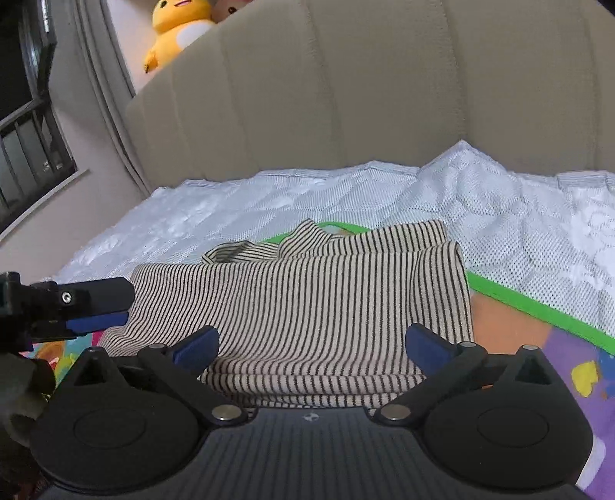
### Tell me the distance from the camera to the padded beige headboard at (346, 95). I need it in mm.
345mm

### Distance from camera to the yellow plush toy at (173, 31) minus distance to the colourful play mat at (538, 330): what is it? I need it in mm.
498mm

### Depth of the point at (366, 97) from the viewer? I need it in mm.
332mm

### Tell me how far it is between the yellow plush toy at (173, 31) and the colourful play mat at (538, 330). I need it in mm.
1073mm

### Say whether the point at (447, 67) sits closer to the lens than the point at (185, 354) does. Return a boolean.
false

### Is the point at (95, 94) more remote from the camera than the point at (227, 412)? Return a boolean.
true

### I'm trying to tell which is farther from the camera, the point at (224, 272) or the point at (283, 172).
the point at (283, 172)

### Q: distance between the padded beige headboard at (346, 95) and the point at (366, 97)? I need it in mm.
30mm

